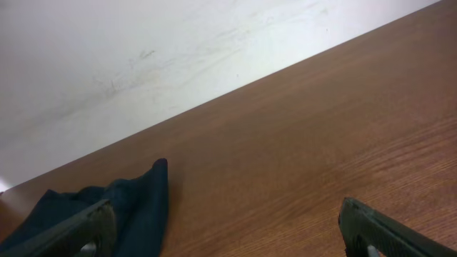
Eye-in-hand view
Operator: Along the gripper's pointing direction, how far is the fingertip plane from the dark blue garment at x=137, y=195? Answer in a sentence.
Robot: The approach-axis offset between the TCP and the dark blue garment is 193 millimetres.
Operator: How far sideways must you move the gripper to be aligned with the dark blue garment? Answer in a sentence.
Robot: With respect to the gripper tips, the lateral displacement of the dark blue garment is 136 millimetres to the left.
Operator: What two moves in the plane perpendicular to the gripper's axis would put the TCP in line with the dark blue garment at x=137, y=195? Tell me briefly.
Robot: You'd move 136 millimetres to the left and 168 millimetres down.
